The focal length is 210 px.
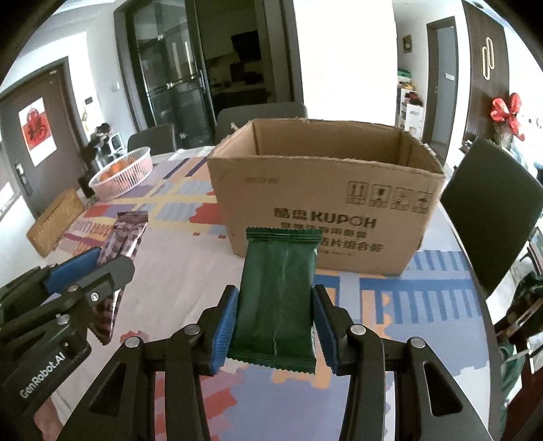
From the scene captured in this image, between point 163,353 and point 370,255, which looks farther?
point 370,255

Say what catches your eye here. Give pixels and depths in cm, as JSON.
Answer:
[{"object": "brown packet", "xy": [122, 241], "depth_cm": 11.5}, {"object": "open cardboard box", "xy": [322, 204], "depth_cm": 18.7}, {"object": "dark green snack packet", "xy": [277, 299], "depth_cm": 11.0}]

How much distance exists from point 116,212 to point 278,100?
1.37 meters

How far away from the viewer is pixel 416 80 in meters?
2.16

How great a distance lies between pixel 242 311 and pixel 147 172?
0.66m

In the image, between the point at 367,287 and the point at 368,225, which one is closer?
the point at 368,225

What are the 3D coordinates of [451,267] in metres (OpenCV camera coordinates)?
(0.263, 0.050, 0.226)

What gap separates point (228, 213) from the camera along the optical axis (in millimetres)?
230

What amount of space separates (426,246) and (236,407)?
0.33 metres

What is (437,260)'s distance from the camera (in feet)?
0.79

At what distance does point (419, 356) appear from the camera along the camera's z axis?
53 millimetres

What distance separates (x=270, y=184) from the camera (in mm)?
188

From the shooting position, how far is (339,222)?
19.7cm

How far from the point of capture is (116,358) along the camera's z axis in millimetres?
50

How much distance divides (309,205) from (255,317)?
0.395 feet

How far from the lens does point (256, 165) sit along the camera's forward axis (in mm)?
177

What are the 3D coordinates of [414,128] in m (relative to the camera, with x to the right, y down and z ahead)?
(2.254, -1.690, 2.499)

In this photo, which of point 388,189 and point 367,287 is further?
point 367,287
